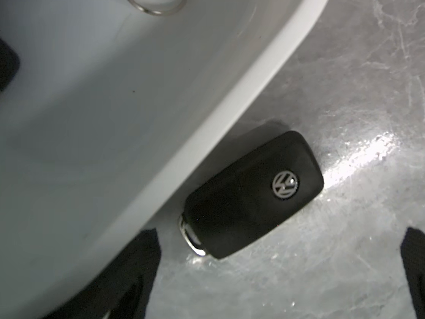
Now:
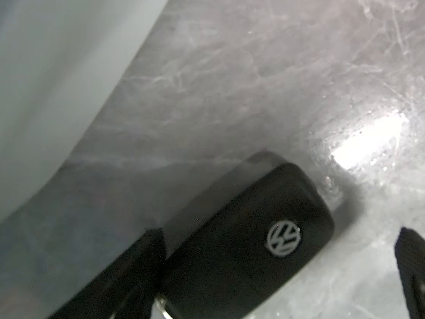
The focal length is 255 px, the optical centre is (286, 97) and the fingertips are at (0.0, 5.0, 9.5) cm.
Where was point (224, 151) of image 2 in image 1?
[267, 116]
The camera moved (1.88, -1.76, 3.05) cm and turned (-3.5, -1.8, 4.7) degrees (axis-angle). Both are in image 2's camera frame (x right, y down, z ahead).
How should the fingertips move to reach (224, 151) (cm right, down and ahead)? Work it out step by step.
Match in image 1: (267, 116)
Lens distortion: small
Without the rotation = (267, 116) rotated by (3.5, 1.8, -4.7) degrees = (276, 102)
Shift in x = 276 - 224 = 52 px
Pixels from centre = 276 - 286 = -10 px
Depth = (focal length × move right - pixels from centre × move ahead) / shift = (255 × 1.88 - (-10) × 3.05) / 52 = (479.4 - (-30.5)) / 52 = 509.9 / 52 = 9.8 cm
Right of the camera ≈ -2.4 cm
Down from the camera ≈ 1.9 cm
Offset = (right, down, depth) - fingertips = (-2.4, 1.9, 9.8) - (0.0, 5.0, 9.5) = (-2.4, -3.1, 0.3) cm
If I closed now, would that point be between the fingertips? no
